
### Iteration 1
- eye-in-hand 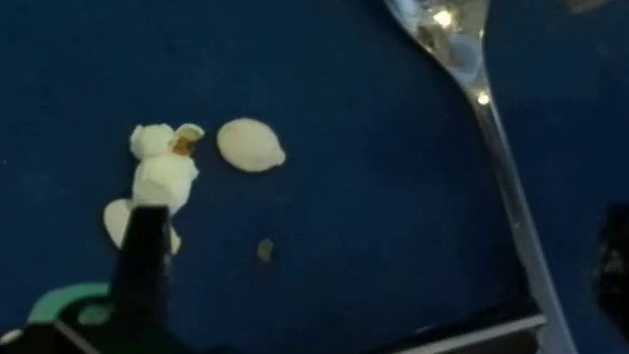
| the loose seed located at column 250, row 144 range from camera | 20.4 centimetres |

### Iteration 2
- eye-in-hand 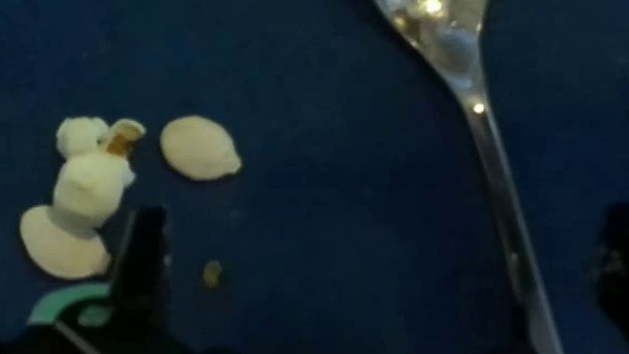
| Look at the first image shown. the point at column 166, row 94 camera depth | 20.1 centimetres |
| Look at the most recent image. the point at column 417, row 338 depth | 18.0 centimetres |
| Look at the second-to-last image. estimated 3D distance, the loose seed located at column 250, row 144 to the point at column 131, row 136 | 3.1 centimetres |
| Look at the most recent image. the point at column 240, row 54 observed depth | 17.5 centimetres |
